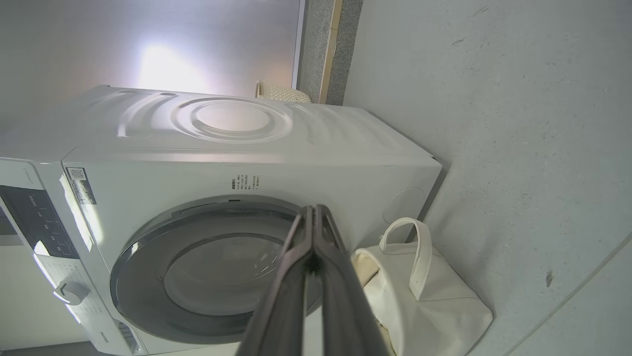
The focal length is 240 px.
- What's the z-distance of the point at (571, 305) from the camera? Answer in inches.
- About 13.7 inches
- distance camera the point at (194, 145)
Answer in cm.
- About 42.1 centimetres
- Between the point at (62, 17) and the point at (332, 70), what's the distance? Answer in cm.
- About 111.3 centimetres
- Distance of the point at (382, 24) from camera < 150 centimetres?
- Yep
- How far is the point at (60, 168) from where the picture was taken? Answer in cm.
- About 34.3 centimetres
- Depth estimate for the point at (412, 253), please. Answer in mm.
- About 521 millimetres
